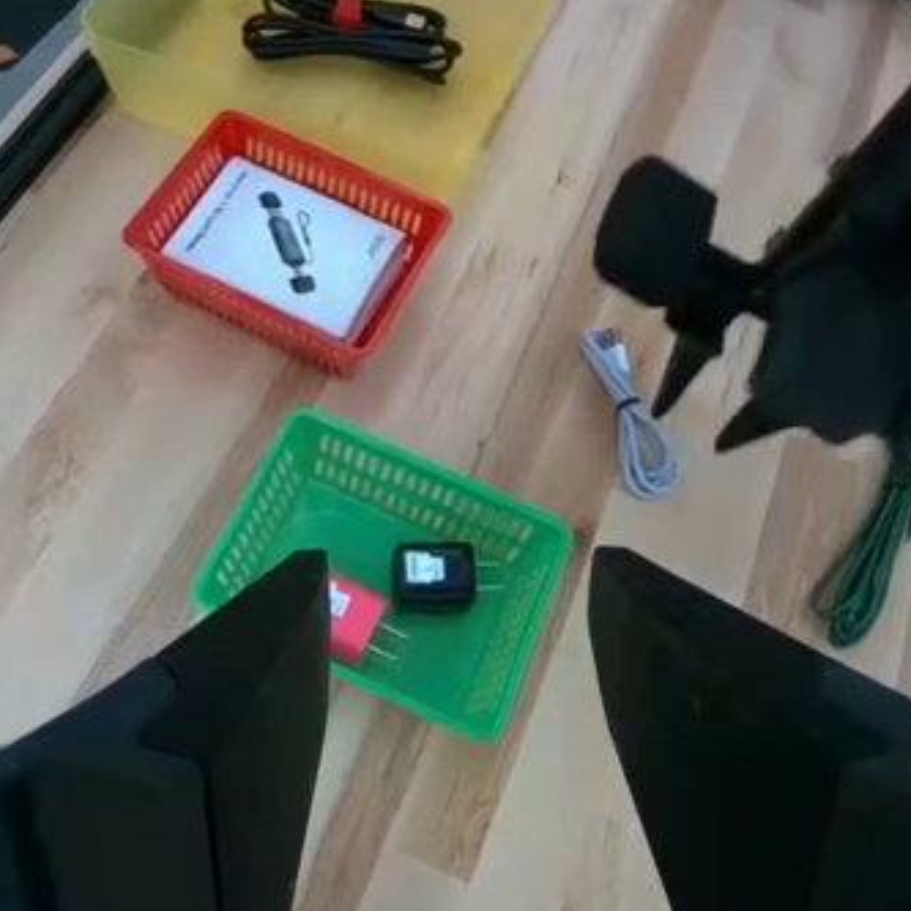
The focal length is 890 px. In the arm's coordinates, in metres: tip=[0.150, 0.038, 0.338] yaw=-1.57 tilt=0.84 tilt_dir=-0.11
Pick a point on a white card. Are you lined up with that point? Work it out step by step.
White card: pixel (288, 236)
Going straight down, the gripper lands at: (324, 820)
Offset right in the picture: about -0.033 m
Offset up in the picture: about 0.307 m
Picture right, in the arm's axes = (cos(yaw), sin(yaw)) = (cos(-1.57), sin(-1.57)) = (0.001, -1.000)
Picture up, in the arm's axes = (-sin(yaw), cos(yaw)) = (1.000, 0.001)
Move = offset right * picture right + offset up * picture up = -0.033 * (0.001, -1.000) + 0.307 * (1.000, 0.001) = (0.307, 0.033) m
Goal = tip + move = (0.150, 0.038) + (0.307, 0.033) = (0.457, 0.071) m
Length of the move = sqrt(0.307^2 + 0.033^2) = 0.309 m
Lined up (within 0.02 m)? 0.309 >= 0.02, so no
